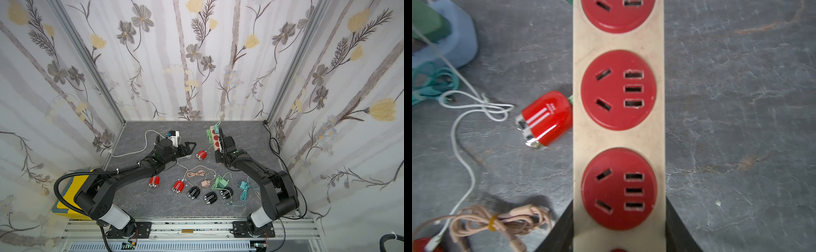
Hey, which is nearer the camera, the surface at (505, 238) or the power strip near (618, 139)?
power strip near (618, 139)
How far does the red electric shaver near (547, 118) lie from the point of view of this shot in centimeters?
17.6
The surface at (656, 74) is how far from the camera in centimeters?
6.7
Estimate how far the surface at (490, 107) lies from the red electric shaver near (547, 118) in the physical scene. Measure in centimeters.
12.3
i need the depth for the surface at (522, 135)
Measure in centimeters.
21.0
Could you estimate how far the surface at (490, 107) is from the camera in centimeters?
22.3
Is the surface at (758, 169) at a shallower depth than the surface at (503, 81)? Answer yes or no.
yes
